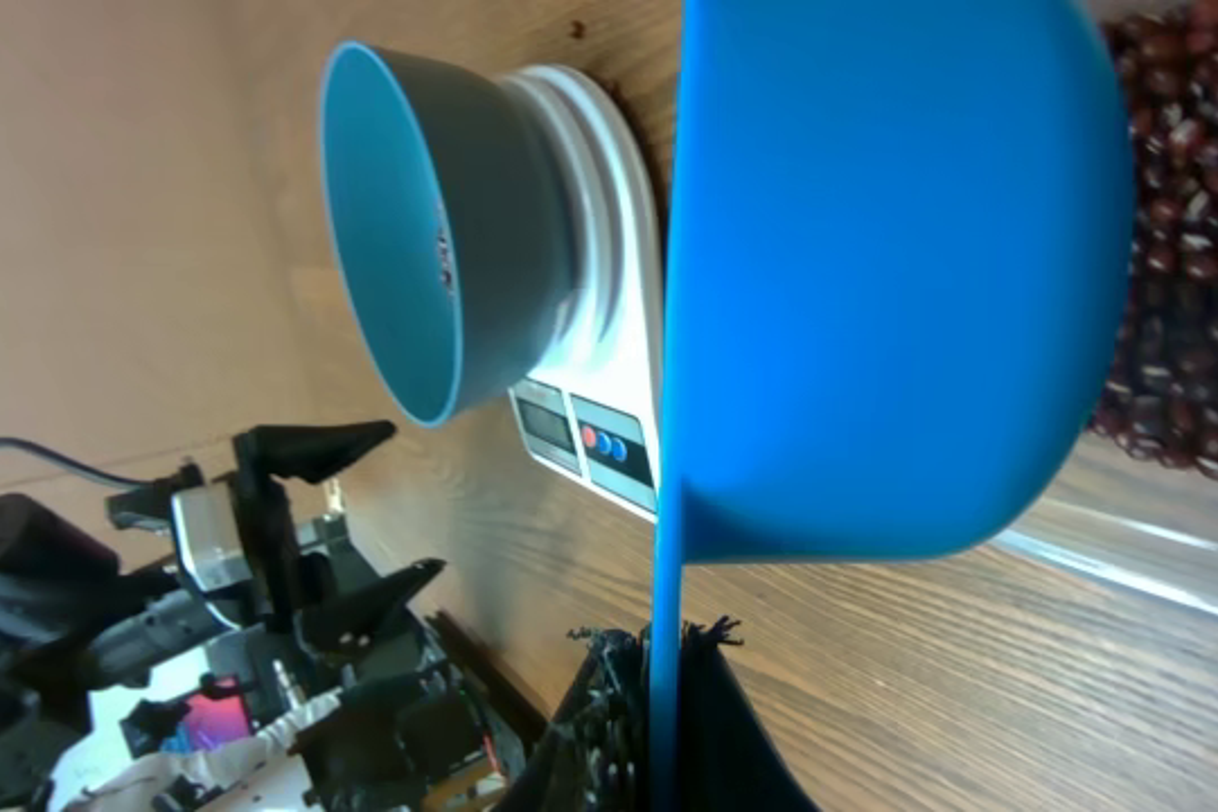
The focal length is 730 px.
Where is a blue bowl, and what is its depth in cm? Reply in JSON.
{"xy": [443, 183], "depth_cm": 25.8}
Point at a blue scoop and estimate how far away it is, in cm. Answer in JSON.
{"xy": [903, 192], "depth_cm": 8.5}
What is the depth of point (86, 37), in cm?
84.4
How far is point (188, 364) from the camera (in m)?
0.991
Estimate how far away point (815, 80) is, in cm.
8.5
